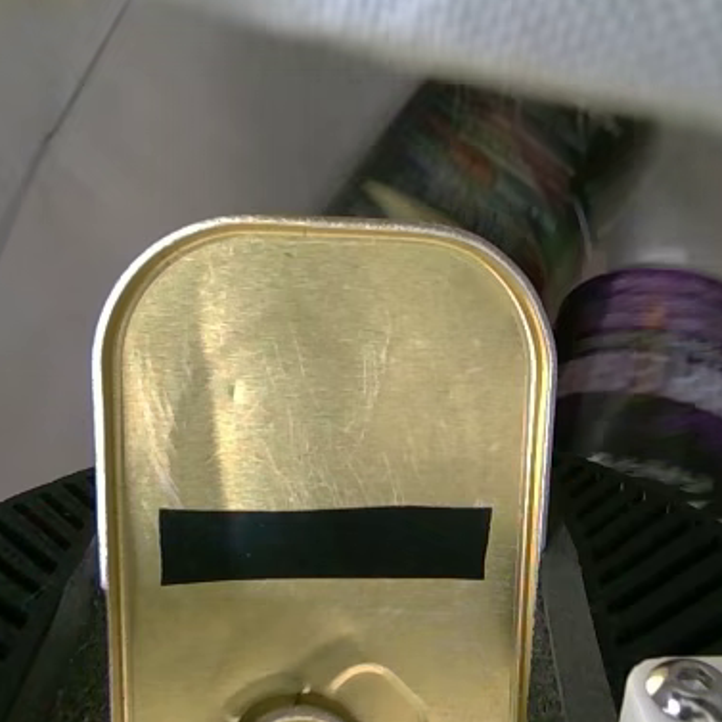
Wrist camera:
**Kindly provide the distance between the black strip at x=207, y=546 and the gold-lidded tin at x=326, y=391.**
2.4 cm

**How long is the black strip in reality?**
4.0 cm

